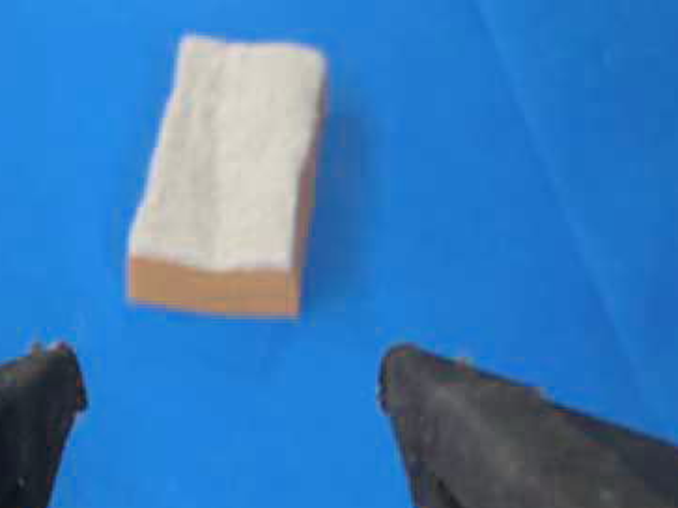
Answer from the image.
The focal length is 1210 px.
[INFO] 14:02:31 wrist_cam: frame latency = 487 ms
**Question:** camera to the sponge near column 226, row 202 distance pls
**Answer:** 41.5 centimeters

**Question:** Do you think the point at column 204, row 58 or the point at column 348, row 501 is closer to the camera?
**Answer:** The point at column 348, row 501

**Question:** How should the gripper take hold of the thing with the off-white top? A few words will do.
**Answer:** Gently, across its narrower width

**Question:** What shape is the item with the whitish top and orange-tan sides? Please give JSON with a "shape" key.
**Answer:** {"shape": "rectangular block"}

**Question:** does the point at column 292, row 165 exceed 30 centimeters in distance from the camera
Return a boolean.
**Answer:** True

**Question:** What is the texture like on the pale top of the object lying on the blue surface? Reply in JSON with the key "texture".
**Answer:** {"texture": "uneven and slightly bumpy"}

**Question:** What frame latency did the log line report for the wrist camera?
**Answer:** The log reported a frame latency of 487 ms.

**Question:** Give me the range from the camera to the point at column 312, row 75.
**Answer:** 45.6 centimeters

